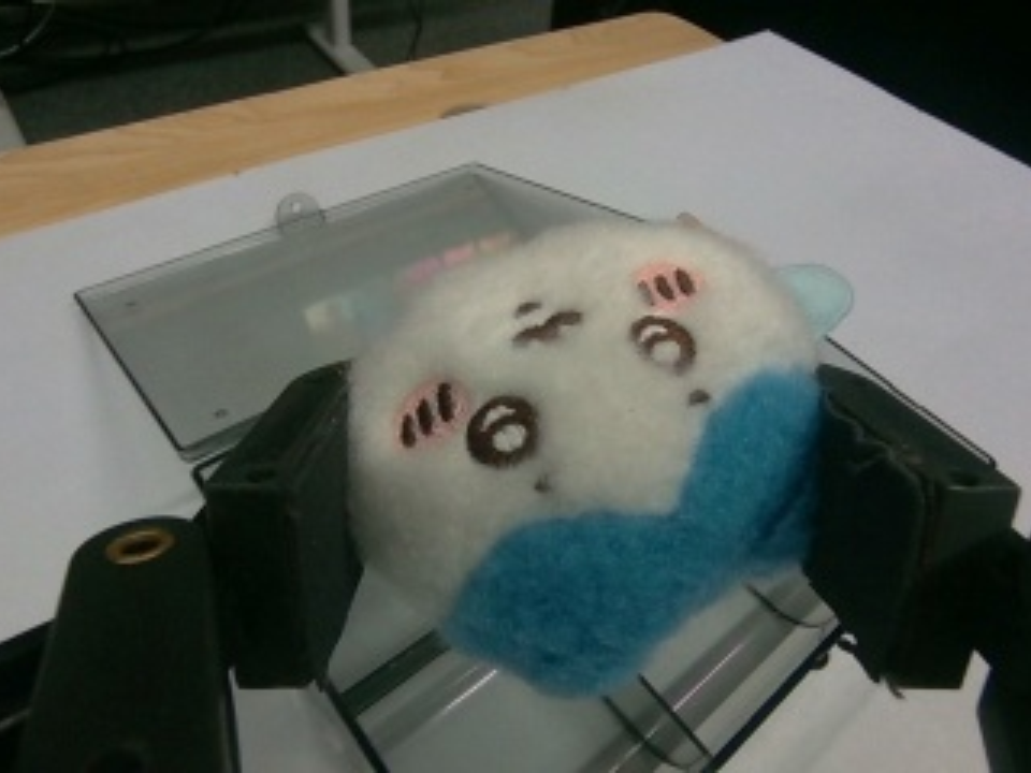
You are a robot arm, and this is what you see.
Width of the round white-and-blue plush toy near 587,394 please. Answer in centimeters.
About 5 cm
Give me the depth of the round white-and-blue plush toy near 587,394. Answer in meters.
About 0.07 m
